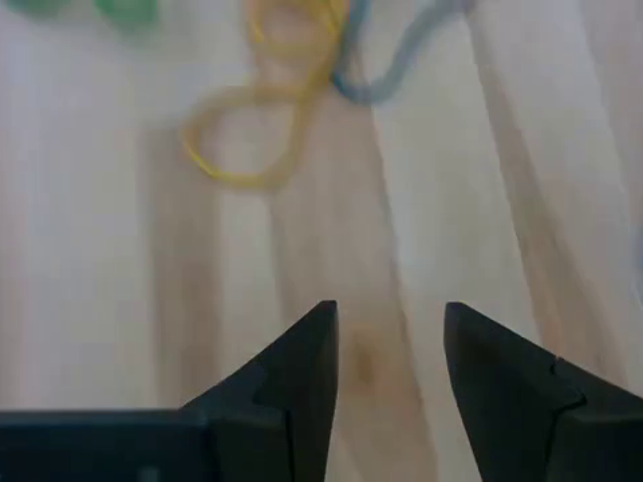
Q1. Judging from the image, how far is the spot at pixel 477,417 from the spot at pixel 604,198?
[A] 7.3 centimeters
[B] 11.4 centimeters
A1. B

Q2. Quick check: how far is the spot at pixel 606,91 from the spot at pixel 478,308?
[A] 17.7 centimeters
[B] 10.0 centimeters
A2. B

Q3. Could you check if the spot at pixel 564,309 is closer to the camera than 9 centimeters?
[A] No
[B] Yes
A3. A

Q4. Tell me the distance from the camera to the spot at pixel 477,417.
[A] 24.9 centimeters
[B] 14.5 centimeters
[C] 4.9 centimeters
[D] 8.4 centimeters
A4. D

